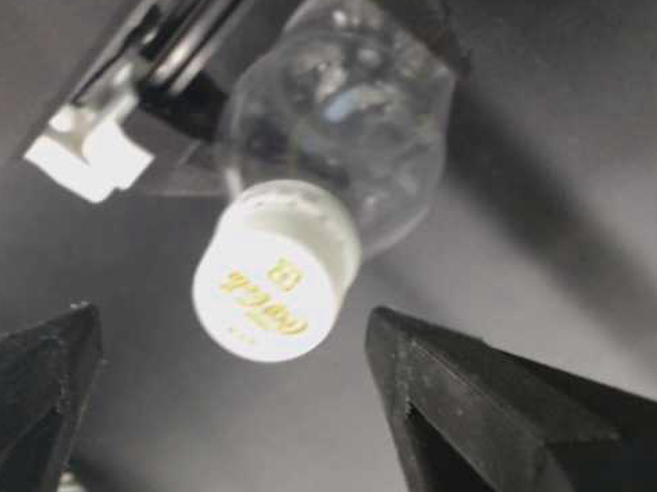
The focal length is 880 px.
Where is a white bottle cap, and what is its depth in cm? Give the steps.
Location: (279, 266)
Opposite edges: (239, 354), (314, 185)
Size in the image = √((314 − 239)² + (354 − 185)²) = 185 px
Real size ≈ 4.2 cm
Depth = focal length × real size / size in the image = 880 × 4.2 / 185 = 20.0 cm
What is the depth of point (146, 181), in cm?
28.4
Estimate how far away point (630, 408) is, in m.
0.097
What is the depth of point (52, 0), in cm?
16.2
